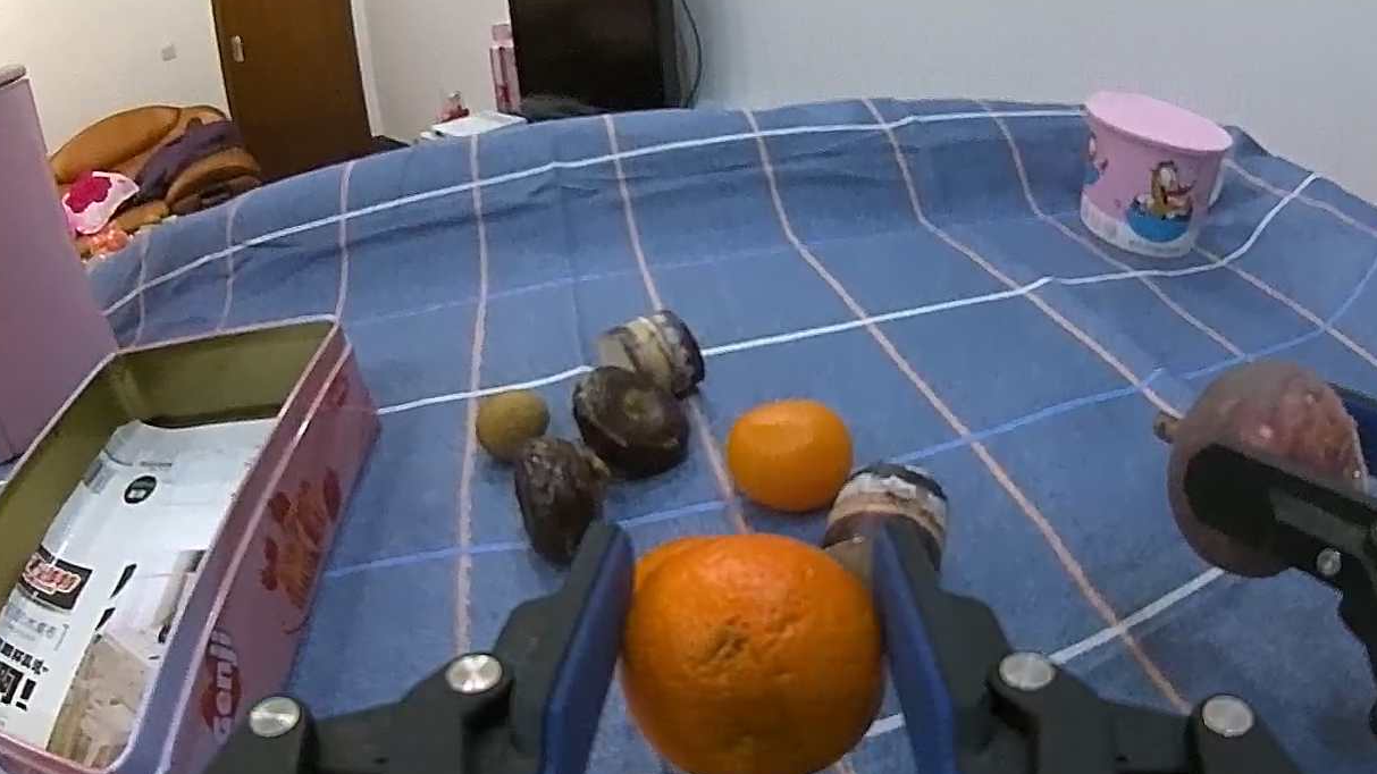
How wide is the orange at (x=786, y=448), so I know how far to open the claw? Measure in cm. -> ~3.9 cm.
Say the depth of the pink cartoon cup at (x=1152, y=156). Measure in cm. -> ~35.2 cm.
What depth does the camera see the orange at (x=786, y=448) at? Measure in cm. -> ~20.6 cm.
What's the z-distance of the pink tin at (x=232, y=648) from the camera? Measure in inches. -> ~5.3 in.
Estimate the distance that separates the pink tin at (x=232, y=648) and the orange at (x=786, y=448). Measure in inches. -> ~6.8 in.
